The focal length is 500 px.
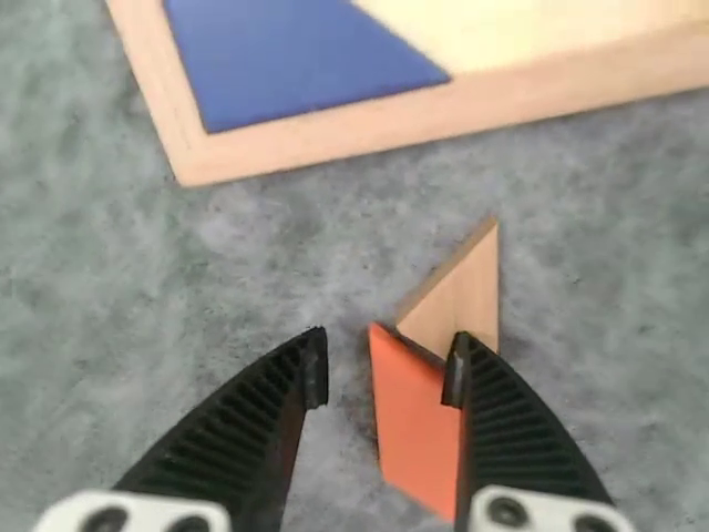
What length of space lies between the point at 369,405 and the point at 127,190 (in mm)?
86

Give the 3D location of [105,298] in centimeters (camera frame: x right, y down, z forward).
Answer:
(-6.3, 1.0, 13.2)

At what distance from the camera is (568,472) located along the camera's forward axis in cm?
8.2

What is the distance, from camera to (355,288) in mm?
128

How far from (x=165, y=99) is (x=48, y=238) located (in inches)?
2.07

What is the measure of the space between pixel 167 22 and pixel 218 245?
0.166ft

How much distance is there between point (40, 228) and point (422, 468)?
0.118m

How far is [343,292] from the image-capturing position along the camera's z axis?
12.9 centimetres

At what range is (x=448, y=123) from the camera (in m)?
0.100

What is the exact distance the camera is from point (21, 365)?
0.467ft

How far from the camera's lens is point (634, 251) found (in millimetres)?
119

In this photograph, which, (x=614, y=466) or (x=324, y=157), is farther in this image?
(x=614, y=466)

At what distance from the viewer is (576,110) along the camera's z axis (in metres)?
0.099

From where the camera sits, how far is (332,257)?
0.124 m

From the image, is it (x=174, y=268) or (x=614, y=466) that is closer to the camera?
(x=174, y=268)

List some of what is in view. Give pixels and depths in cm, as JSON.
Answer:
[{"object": "wood-coloured triangle", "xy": [463, 290], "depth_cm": 12.0}]

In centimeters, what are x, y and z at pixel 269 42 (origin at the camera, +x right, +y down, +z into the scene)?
(-1.5, -4.1, 9.5)

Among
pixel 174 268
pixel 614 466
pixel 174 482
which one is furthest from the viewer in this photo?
pixel 614 466
